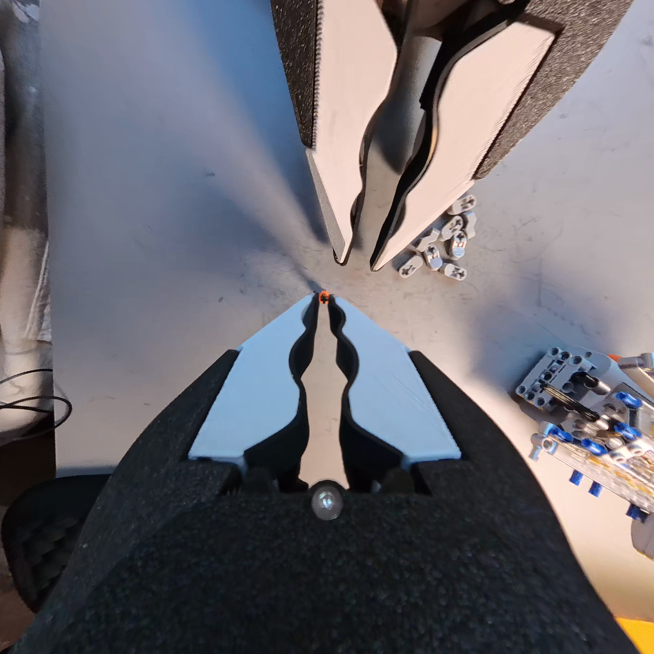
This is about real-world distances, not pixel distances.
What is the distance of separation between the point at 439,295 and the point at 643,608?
1.155 feet

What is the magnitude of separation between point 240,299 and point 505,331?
177 millimetres

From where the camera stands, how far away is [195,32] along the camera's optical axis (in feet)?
0.47

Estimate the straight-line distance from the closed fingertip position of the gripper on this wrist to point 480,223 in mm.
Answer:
107

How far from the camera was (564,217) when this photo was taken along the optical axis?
0.17 m

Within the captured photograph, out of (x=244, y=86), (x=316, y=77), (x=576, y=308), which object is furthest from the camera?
(x=576, y=308)

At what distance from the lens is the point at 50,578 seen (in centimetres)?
19.6

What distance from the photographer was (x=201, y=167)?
157 millimetres

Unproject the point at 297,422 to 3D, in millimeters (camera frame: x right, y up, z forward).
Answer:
(-8, -25, 72)

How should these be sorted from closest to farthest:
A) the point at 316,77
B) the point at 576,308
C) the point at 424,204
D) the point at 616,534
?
the point at 316,77
the point at 424,204
the point at 576,308
the point at 616,534

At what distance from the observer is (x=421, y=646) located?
0.04 m

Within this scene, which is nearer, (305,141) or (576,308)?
(305,141)

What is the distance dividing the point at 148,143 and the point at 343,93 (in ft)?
0.41

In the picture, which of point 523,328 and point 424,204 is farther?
point 523,328

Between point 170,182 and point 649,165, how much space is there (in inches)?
11.07

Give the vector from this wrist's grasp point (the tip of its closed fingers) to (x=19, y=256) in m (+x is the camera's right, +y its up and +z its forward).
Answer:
(-0.179, 0.027, 0.007)

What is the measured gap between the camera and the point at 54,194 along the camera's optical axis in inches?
6.19

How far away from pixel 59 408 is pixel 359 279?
0.22m

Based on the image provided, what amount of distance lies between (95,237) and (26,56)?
9.3cm

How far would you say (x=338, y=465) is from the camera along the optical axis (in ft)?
0.67

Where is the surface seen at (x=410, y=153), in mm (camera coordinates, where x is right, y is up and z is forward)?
(48, 100, 158)

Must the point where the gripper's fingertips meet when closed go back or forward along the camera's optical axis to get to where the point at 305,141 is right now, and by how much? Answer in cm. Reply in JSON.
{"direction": "back", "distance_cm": 4.9}

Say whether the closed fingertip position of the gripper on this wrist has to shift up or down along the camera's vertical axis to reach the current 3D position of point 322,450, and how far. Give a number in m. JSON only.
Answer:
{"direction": "down", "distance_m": 0.105}

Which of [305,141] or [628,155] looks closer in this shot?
[305,141]

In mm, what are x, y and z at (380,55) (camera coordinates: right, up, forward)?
(16, 82, 83)

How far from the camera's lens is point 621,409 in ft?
0.46

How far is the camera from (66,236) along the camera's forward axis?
16.3cm
